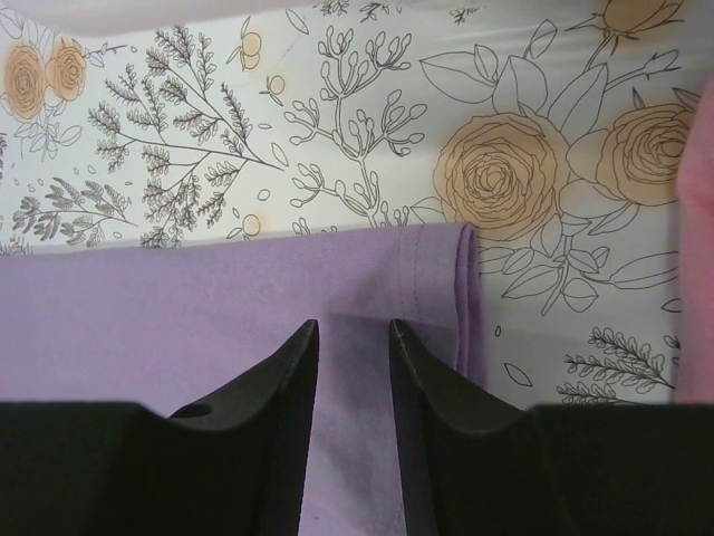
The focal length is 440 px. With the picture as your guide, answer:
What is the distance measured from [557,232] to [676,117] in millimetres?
40

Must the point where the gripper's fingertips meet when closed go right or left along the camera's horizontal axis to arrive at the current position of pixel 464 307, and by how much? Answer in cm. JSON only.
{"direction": "right", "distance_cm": 3.6}

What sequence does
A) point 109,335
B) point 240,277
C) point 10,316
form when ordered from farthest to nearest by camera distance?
point 10,316
point 109,335
point 240,277

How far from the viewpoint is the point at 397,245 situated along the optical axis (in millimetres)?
149

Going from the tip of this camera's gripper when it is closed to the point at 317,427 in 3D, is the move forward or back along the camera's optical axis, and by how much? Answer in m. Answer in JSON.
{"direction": "forward", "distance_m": 0.024}

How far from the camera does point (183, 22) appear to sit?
0.182 metres

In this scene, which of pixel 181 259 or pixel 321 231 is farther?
pixel 181 259

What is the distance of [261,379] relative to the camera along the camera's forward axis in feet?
0.305

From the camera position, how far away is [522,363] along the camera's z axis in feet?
0.445

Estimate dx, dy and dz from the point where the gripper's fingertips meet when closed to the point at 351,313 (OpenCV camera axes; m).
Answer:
(-0.001, -0.004, 0.011)

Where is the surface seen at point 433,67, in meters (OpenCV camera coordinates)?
(0.024, -0.065, 0.137)

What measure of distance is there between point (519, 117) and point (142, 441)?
5.01 inches

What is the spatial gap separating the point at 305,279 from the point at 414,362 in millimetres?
75

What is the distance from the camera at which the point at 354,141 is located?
0.502 feet

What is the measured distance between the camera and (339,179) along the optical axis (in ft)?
0.516

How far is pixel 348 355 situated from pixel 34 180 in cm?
21.5

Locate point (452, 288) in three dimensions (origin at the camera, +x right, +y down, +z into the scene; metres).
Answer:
(0.031, 0.005, 0.141)

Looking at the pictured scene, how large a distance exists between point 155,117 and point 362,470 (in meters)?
0.175

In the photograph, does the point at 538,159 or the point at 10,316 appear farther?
the point at 10,316

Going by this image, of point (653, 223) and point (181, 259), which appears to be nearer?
point (653, 223)

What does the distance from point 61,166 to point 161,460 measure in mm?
250

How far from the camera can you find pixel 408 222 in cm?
14.7

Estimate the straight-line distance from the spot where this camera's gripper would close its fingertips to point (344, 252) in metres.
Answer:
0.028

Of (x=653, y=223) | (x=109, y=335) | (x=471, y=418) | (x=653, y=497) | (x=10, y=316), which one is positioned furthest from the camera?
(x=10, y=316)

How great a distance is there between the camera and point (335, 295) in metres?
0.162

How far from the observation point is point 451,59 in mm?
135

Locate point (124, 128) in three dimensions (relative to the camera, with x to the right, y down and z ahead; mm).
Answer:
(-111, -68, 206)
